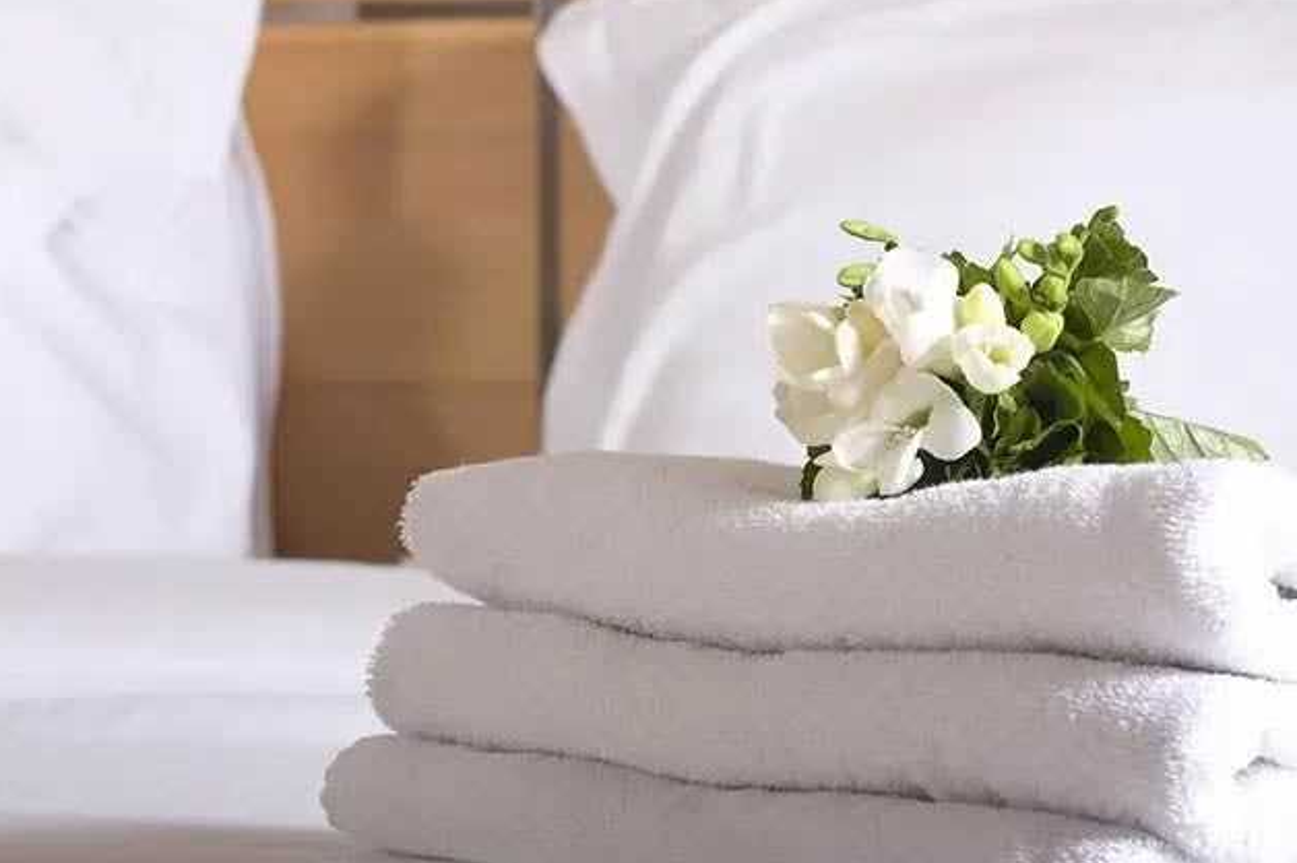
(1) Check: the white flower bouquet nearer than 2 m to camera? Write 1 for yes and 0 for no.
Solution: 1
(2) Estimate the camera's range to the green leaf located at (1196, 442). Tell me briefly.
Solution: The green leaf located at (1196, 442) sits about 1.46 m away.
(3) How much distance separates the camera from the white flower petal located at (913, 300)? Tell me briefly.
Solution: Looks like 1.39 m.
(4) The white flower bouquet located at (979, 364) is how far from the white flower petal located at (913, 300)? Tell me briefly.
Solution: Somewhere around 0.04 m.
